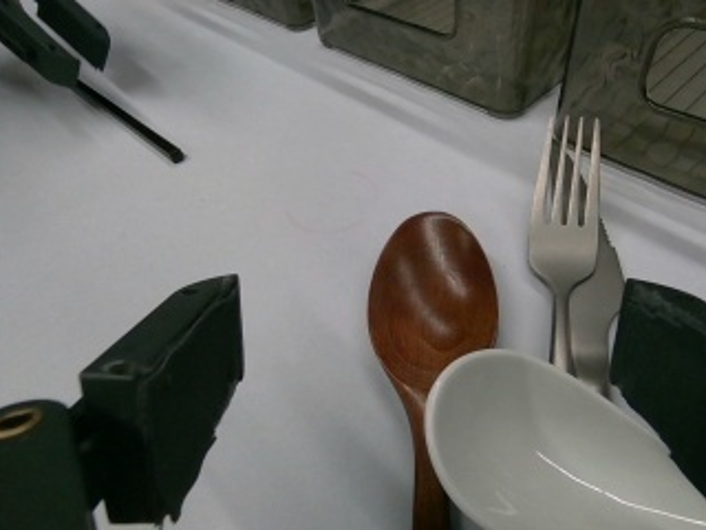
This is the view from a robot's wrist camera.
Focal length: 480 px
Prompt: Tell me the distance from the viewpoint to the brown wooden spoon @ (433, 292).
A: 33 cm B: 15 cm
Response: B

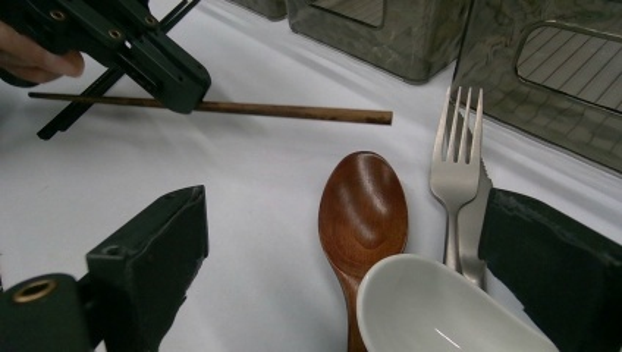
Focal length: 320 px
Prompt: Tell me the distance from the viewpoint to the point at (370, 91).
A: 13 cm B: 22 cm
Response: B

